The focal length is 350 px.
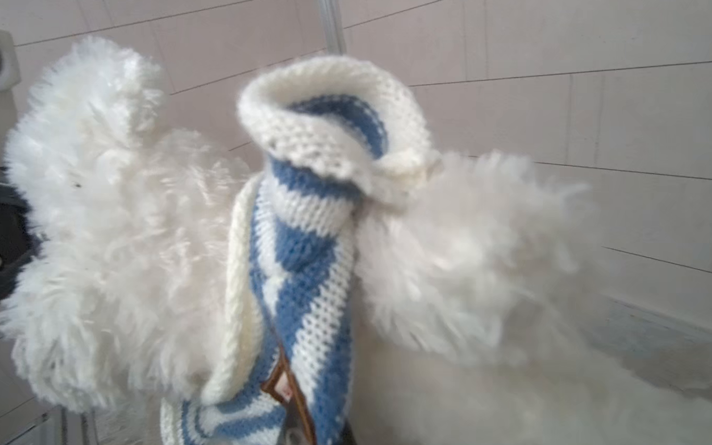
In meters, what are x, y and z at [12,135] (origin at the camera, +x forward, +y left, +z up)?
(0.116, 0.130, 0.031)

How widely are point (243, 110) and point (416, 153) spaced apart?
0.129 ft

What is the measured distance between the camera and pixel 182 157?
0.402 feet

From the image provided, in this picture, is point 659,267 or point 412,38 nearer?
point 659,267

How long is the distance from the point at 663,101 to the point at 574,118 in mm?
95

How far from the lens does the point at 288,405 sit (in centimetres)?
8.5

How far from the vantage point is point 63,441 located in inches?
20.44

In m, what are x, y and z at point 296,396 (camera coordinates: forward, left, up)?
(0.081, 0.014, -0.038)

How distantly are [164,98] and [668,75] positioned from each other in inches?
23.05

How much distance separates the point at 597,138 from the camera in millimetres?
558

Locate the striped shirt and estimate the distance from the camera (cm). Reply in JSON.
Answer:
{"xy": [308, 266], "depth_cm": 8.2}

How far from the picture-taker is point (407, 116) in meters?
0.08

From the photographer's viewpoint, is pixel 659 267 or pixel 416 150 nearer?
pixel 416 150

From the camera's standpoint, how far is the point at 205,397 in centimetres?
10.4

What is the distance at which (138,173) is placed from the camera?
4.46 inches

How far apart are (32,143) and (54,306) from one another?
5.6 centimetres

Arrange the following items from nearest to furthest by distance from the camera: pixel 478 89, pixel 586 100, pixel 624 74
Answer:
pixel 624 74, pixel 586 100, pixel 478 89

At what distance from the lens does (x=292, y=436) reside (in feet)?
0.25
